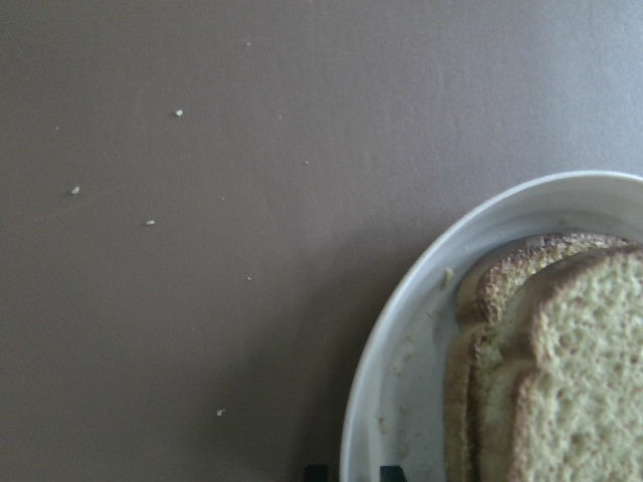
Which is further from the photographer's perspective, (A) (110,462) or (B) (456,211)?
(B) (456,211)

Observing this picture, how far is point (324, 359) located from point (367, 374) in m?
0.017

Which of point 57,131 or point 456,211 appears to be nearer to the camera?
point 57,131

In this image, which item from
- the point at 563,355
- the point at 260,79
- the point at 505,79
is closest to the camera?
the point at 563,355

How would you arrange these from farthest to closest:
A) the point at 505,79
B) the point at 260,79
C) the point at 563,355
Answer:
the point at 505,79
the point at 260,79
the point at 563,355

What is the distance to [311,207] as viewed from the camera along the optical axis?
0.168 m

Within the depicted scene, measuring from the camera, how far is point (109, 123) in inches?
5.97

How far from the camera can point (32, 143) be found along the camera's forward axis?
14.6 centimetres

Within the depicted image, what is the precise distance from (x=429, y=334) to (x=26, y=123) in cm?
15.1

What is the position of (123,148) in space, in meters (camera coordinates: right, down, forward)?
(-0.065, -0.031, 0.152)

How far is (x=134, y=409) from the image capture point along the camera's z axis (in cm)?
14.8

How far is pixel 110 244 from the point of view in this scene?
0.150 meters

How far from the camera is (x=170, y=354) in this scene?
0.152 m

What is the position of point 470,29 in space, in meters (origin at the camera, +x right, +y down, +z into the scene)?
(0.060, -0.087, 0.190)

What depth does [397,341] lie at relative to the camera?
16.4cm

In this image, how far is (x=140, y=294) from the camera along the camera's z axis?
0.151 m

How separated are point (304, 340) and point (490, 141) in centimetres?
10.9

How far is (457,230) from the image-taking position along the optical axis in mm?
158

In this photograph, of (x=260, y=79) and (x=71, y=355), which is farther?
(x=260, y=79)

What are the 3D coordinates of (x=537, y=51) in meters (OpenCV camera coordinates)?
(0.091, -0.081, 0.197)

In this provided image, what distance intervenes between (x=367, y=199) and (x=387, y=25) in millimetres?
68

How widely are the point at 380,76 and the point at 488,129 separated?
5.0 cm

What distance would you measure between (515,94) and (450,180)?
4.9cm
